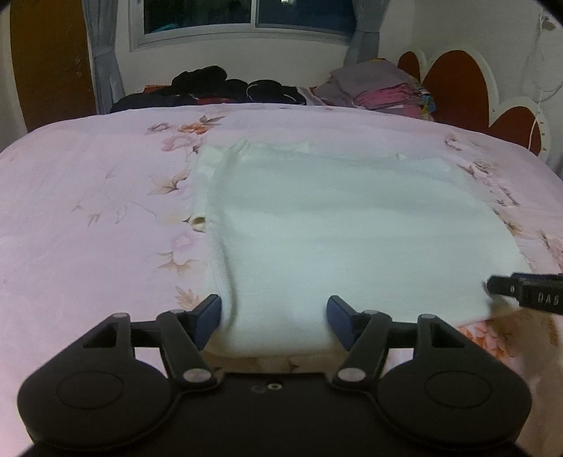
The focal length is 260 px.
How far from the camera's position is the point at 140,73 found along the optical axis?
1.432 meters

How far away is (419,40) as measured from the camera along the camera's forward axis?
1.309 meters

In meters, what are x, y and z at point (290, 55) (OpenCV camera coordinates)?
(0.101, -1.331, 1.573)

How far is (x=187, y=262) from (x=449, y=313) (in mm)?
225

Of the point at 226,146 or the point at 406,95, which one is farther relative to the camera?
the point at 406,95

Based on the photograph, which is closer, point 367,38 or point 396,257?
point 396,257

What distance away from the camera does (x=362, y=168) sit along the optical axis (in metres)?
0.316

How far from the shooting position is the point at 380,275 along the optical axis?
0.650ft

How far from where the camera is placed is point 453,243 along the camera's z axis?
9.40 inches

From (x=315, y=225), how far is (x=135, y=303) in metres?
0.165

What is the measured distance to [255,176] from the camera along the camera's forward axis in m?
0.287

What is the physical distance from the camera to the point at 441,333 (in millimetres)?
80

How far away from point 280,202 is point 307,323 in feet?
0.410

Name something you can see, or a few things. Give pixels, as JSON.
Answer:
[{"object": "window", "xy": [246, 17]}]

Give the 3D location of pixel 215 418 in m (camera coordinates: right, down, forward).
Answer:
(-0.013, 0.039, 0.045)

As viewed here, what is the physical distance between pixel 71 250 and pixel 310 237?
0.236 m

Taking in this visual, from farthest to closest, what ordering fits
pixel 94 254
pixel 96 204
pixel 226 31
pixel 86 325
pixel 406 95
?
pixel 226 31 > pixel 406 95 > pixel 96 204 > pixel 94 254 > pixel 86 325

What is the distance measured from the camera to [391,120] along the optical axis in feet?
1.673
